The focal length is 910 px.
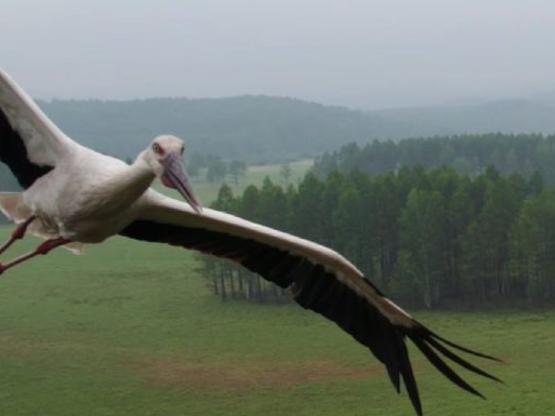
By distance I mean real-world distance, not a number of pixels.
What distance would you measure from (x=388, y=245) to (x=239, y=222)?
6651cm

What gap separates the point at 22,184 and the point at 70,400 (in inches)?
1760

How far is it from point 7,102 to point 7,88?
0.91 feet

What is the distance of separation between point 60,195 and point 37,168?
998 mm

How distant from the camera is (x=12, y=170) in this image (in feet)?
44.0

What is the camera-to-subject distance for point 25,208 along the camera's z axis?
13768mm

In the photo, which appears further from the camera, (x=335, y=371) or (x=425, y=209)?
(x=425, y=209)

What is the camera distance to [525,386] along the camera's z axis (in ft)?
183

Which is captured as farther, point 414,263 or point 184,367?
point 414,263

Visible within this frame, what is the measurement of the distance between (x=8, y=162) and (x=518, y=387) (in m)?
47.7

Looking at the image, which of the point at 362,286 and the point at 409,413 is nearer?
the point at 362,286

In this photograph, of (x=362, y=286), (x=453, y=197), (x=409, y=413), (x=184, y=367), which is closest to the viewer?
(x=362, y=286)

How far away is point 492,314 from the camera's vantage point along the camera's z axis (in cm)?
7251

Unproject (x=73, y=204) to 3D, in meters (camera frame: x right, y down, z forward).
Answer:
(-2.73, -0.04, 12.15)

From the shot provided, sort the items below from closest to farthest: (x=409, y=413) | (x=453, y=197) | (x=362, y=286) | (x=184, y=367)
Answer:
(x=362, y=286), (x=409, y=413), (x=184, y=367), (x=453, y=197)

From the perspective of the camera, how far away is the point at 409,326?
14901mm

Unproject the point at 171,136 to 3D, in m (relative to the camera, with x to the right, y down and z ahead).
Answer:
(-1.29, -0.87, 11.10)

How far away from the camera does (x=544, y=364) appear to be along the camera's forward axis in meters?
59.9

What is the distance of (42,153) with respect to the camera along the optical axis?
12948mm

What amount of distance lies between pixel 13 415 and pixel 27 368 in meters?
10.4

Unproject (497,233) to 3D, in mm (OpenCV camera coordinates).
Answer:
(18063, 2136, 75408)

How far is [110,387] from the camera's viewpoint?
5831 cm

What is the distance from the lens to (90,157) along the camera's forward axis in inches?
488
